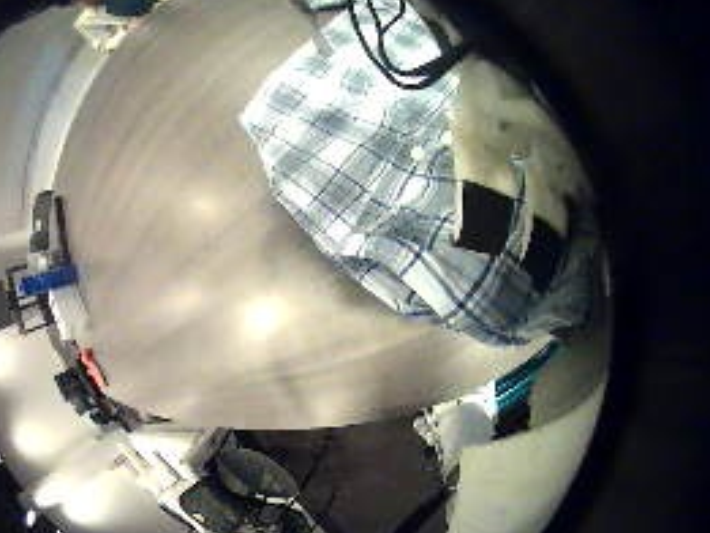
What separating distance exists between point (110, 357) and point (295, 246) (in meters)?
0.73

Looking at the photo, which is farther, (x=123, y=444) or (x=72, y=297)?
(x=123, y=444)

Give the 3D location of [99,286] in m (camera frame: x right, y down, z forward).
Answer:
(-0.640, 0.012, 0.242)

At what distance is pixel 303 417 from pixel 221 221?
0.989ft

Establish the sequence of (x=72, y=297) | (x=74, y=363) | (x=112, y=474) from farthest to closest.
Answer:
(x=74, y=363) → (x=112, y=474) → (x=72, y=297)

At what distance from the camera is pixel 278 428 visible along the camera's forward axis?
248mm

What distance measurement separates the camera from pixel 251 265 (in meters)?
0.23

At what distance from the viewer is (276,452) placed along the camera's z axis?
112.4 cm

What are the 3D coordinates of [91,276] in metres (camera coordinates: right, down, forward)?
(-0.700, -0.025, 0.241)

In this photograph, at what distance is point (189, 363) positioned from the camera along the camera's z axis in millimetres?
245

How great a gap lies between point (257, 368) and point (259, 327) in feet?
0.22

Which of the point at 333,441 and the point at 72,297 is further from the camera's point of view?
the point at 333,441

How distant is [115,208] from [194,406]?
0.48m

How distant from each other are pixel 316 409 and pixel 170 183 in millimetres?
405

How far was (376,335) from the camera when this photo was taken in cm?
22.8

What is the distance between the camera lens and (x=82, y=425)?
514 millimetres

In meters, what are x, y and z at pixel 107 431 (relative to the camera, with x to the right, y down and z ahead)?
(-4.120, 3.024, 0.905)

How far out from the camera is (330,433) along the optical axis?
107.4 cm

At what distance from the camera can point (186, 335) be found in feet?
0.79

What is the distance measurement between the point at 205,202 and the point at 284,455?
1820 mm

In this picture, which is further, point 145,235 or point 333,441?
point 333,441

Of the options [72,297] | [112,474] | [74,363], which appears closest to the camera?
[72,297]

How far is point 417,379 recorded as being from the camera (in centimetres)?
23.2
